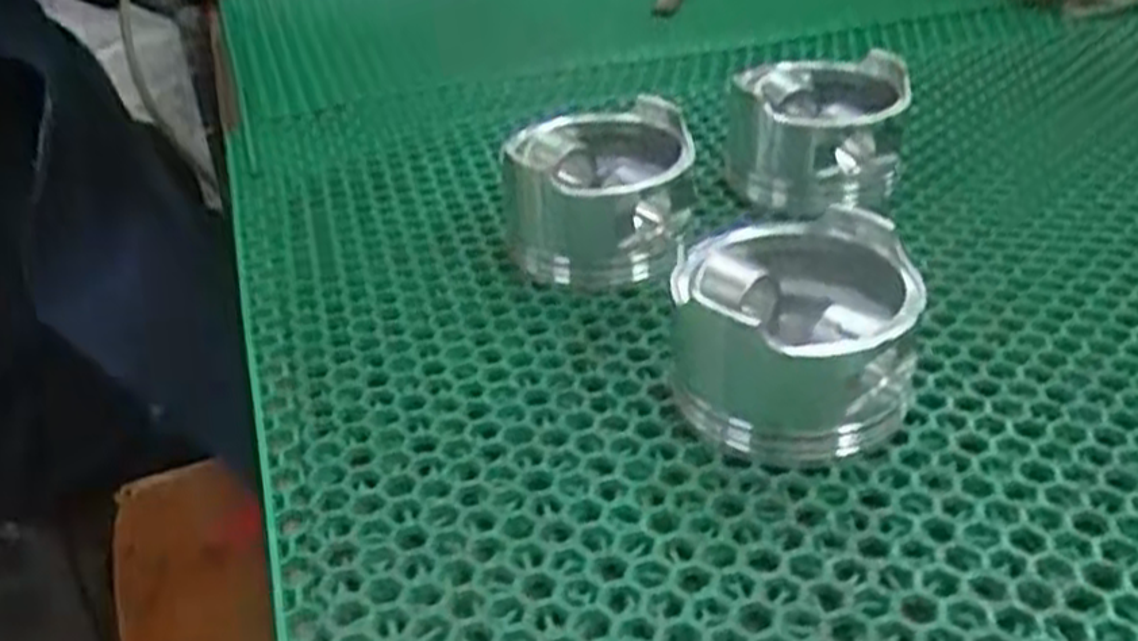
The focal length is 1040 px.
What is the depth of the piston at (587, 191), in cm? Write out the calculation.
Opposite edges: (637, 96), (637, 283)
Actual size ≈ 7.9 cm
Size in the image = 283 − 96 = 187 px
Depth = focal length × actual size / size in the image = 1040 × 7.9 / 187 = 43.9 cm
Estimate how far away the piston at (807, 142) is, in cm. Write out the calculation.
Opposite edges: (727, 132), (903, 132)
Actual size ≈ 8.2 cm
Size in the image = 903 − 727 = 176 px
Depth = focal length × actual size / size in the image = 1040 × 8.2 / 176 = 48.5 cm
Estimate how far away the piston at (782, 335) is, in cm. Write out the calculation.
Opposite edges: (829, 209), (829, 460)
Actual size ≈ 8.4 cm
Size in the image = 460 − 209 = 251 px
Depth = focal length × actual size / size in the image = 1040 × 8.4 / 251 = 34.8 cm
